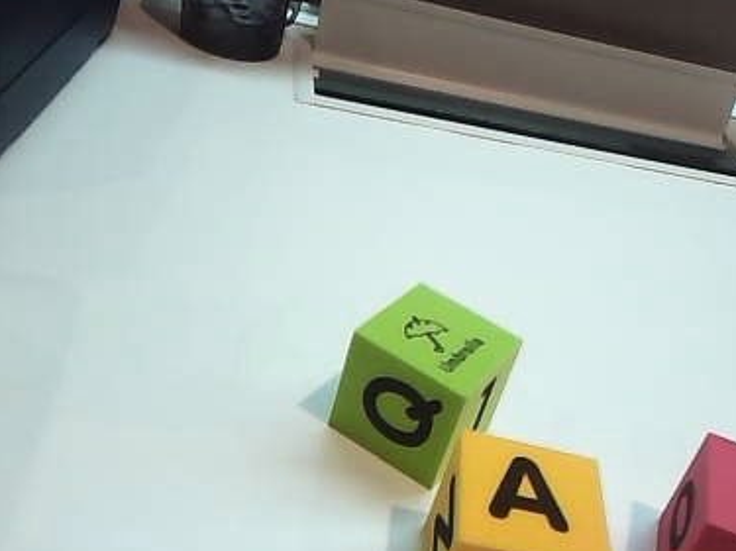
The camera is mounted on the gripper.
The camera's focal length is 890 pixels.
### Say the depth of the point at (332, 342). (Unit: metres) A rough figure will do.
0.42 m

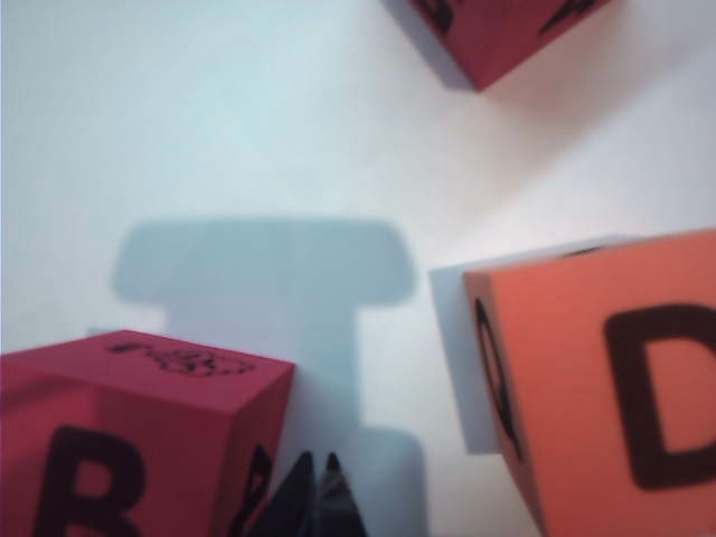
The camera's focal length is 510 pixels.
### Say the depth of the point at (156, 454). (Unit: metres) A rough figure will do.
0.09 m

